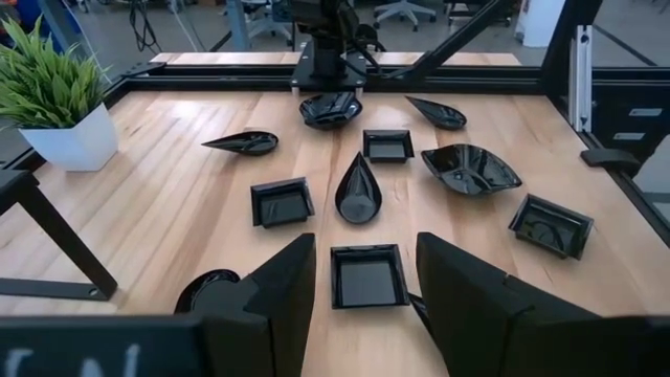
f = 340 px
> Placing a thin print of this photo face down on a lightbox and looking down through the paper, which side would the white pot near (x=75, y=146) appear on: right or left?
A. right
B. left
A
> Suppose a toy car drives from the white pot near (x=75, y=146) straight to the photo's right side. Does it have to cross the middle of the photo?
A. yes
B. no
A
